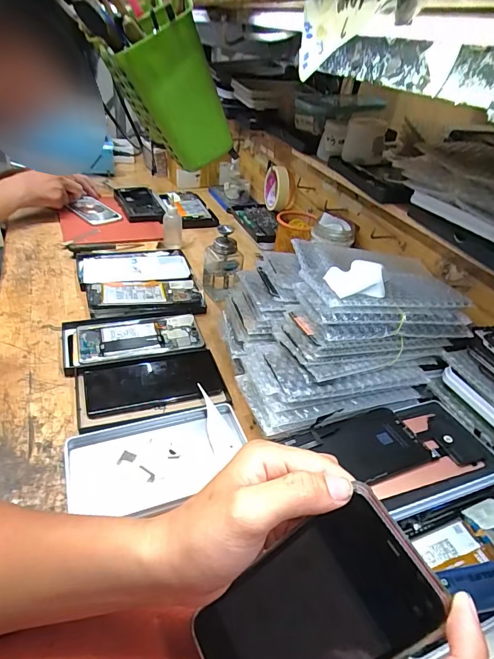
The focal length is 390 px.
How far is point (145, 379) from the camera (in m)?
0.480
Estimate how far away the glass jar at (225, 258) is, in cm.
66.0
